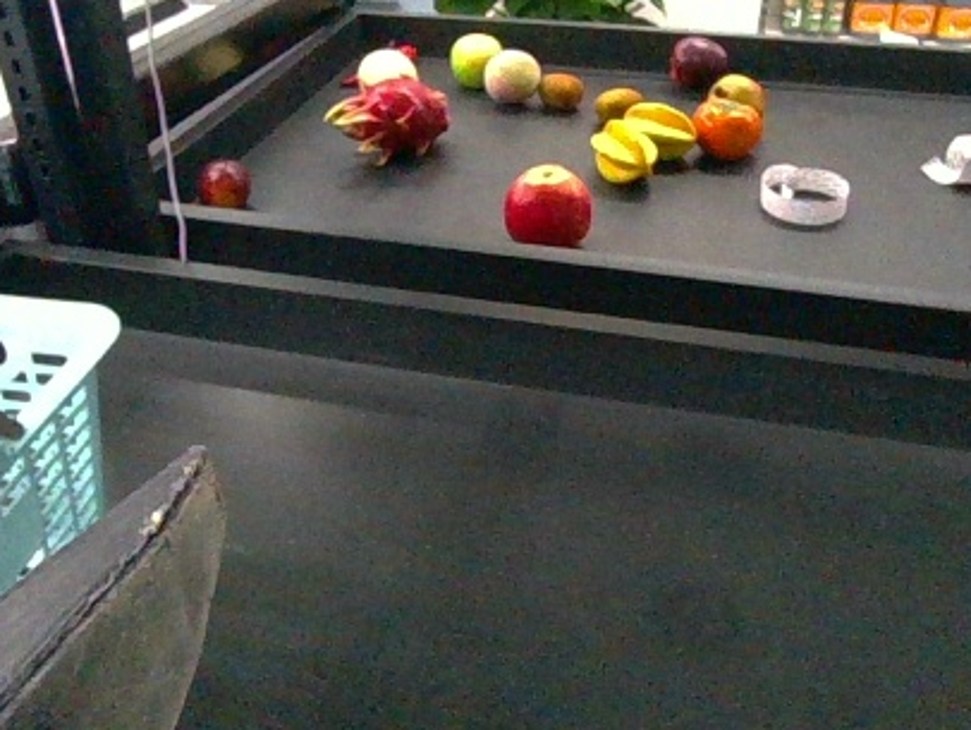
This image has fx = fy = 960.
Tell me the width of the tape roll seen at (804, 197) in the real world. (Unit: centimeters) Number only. 9.9
